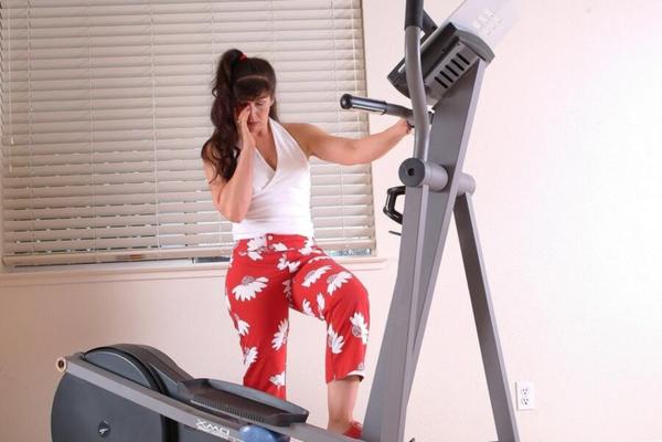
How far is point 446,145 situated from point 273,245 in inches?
26.4

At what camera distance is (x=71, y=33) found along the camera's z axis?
3.06 meters

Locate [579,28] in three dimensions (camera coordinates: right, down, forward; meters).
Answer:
(1.07, -0.83, 3.22)

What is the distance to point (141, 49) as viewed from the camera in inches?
121

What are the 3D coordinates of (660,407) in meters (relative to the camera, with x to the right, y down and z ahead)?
(1.38, 0.78, 3.14)

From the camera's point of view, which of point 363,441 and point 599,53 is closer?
point 363,441

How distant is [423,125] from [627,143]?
6.37ft

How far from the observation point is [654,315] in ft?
10.4

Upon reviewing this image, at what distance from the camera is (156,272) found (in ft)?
9.66

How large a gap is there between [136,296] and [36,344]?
1.38ft

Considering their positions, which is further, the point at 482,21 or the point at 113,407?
the point at 113,407

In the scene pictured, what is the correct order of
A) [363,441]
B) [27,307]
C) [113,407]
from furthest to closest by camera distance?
[27,307]
[113,407]
[363,441]

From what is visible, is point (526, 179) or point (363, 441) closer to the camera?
point (363, 441)

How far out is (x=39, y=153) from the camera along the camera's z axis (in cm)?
303

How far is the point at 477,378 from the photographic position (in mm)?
3025

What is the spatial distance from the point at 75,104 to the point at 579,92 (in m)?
2.12

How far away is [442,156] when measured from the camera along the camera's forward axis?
169 centimetres

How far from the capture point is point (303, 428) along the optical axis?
1760 mm

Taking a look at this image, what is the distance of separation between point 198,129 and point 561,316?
66.5 inches

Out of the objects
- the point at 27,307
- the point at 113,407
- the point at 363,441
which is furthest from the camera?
the point at 27,307

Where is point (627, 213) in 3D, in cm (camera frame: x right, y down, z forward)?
(126, -3, 319)

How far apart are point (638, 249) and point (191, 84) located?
78.9 inches

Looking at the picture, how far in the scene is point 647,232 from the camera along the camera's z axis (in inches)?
126
